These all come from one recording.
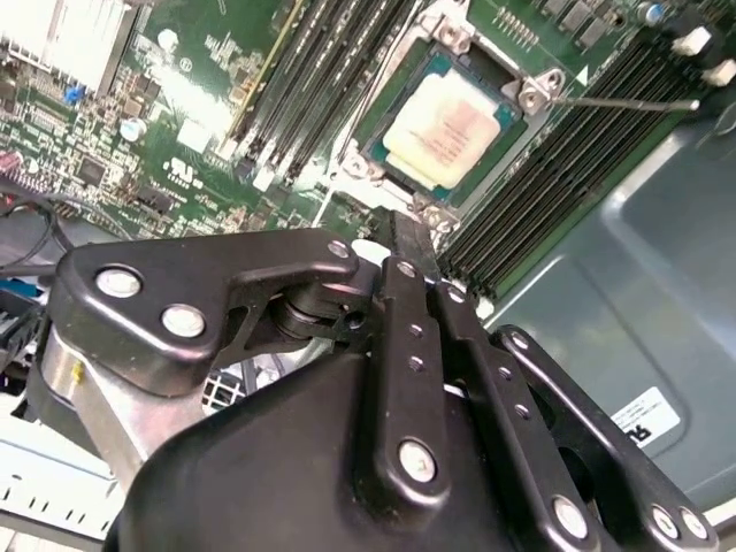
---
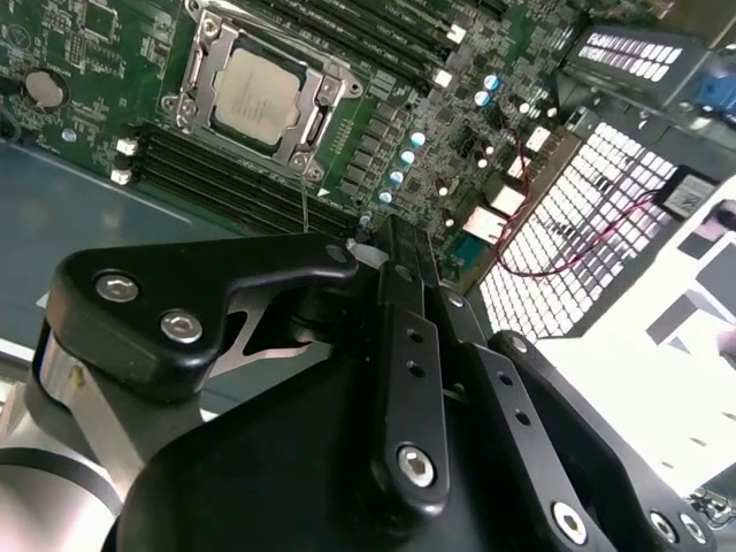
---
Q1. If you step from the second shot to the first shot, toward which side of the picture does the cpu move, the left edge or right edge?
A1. Right edge

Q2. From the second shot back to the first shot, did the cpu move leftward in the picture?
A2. No

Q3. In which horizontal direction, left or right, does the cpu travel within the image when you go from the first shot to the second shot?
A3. Left

